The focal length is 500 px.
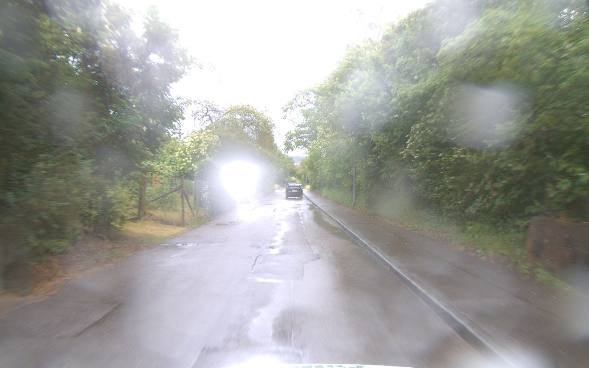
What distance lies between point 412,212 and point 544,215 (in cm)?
734

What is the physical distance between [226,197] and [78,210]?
18525 mm

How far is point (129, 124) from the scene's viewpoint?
11.0 m

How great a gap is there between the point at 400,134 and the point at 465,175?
2.85 m

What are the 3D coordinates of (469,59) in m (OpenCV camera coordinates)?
(2.09, -1.43, 6.10)

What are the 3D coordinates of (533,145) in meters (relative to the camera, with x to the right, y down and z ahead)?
(3.16, -0.46, 6.67)

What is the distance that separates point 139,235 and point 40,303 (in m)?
6.48

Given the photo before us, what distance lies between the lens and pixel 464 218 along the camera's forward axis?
11.7 m

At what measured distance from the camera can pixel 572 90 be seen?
6.04m

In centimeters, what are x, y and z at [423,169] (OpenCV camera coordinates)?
(315, -27, 1258)

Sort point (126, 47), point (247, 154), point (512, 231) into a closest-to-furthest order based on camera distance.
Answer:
point (512, 231) → point (126, 47) → point (247, 154)

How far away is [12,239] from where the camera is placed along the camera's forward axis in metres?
6.31

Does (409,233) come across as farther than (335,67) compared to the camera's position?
No

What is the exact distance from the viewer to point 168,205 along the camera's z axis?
18.9m

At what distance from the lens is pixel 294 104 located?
3432 cm

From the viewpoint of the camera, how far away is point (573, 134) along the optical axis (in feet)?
21.2

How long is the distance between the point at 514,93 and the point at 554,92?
3.29 feet

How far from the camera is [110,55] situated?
935 centimetres

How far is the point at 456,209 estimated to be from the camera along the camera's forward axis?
1189 centimetres

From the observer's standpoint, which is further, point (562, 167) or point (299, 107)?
point (299, 107)

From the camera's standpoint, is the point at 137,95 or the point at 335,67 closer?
the point at 137,95

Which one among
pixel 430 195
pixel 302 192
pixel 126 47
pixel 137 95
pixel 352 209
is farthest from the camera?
pixel 302 192

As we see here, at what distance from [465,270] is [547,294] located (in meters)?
1.70
